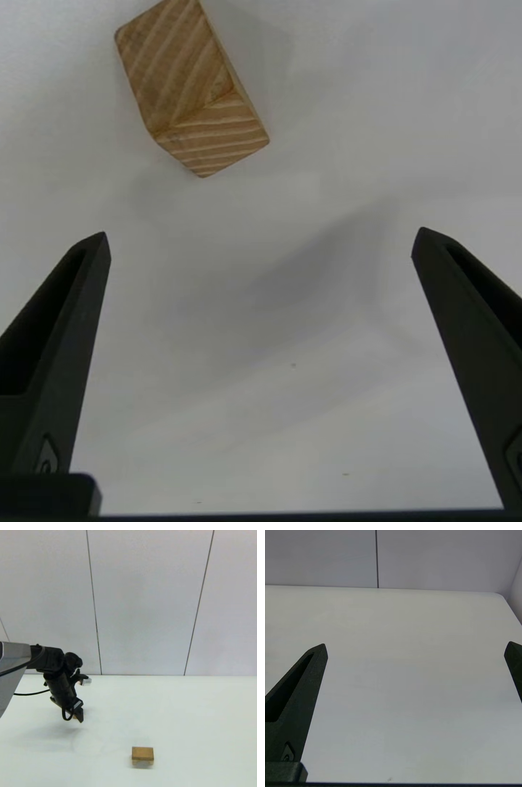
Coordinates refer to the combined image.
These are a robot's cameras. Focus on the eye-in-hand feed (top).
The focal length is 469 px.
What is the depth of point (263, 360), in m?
0.19
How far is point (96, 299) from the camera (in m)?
0.11
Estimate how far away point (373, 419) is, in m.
0.21
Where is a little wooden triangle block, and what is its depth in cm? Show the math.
Location: (189, 88)
Endpoints: (139, 112), (232, 64)
Span in pixels = √((232 − 139)² + (112 − 64)²) = 105 px
Real span ≈ 2.6 cm
Depth = focal length × real span / span in pixels = 469 × 2.6 / 105 = 11.6 cm
